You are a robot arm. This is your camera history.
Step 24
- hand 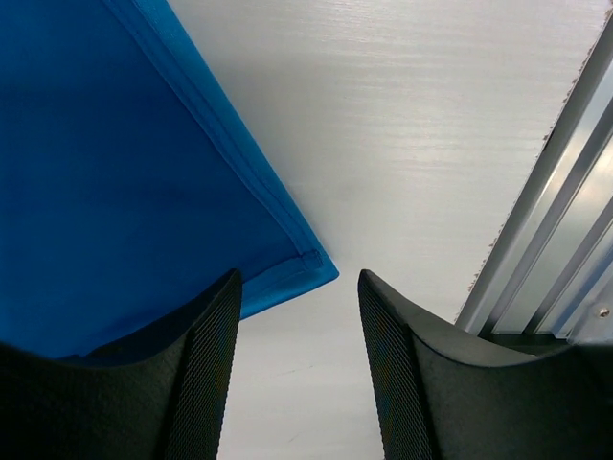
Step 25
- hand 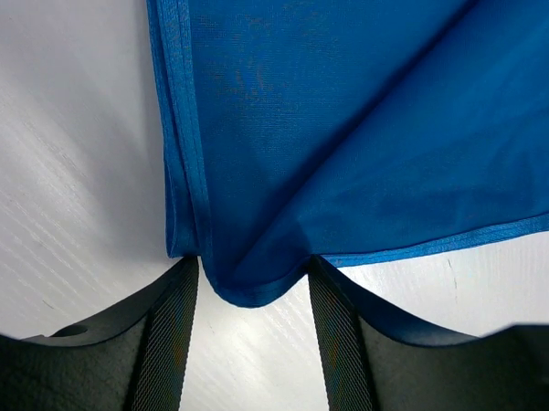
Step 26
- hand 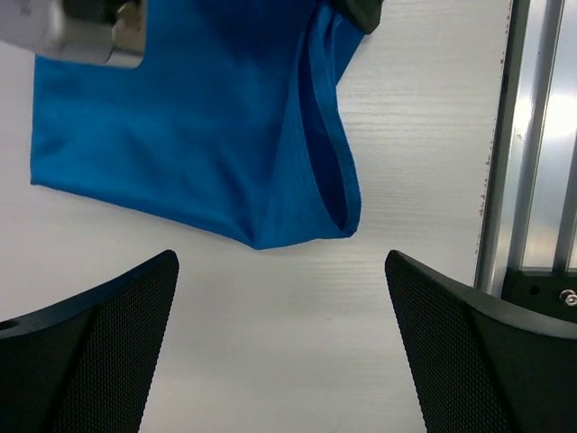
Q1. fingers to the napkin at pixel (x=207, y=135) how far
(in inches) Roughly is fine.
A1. Distance from the claw tips to the napkin at pixel (x=207, y=135) is estimated at 5 inches.

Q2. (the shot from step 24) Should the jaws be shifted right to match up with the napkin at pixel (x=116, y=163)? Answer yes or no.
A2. No.

